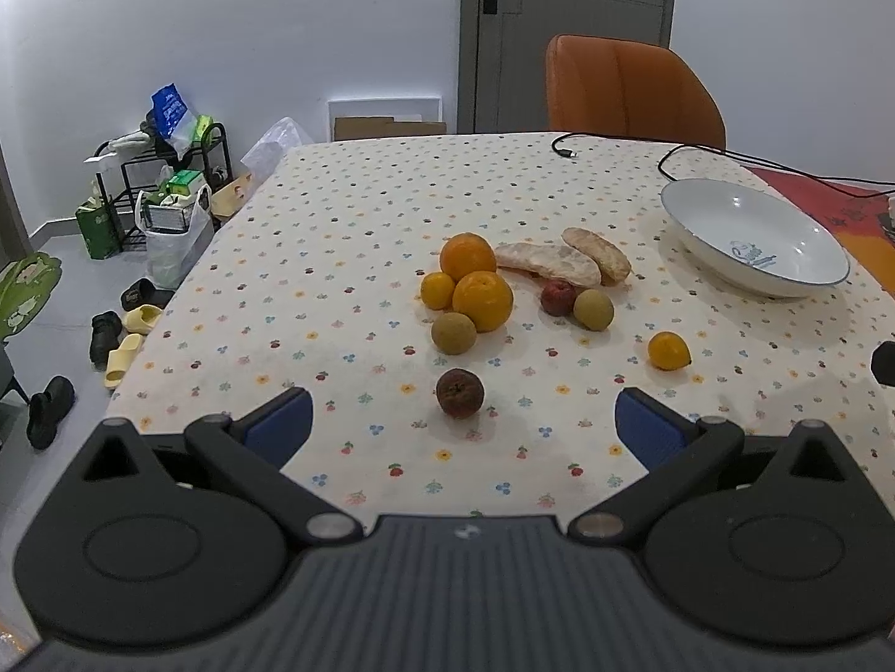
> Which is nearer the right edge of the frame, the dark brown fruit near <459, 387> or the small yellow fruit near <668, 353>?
the small yellow fruit
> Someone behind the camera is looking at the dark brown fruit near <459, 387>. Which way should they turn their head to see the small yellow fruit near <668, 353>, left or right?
right
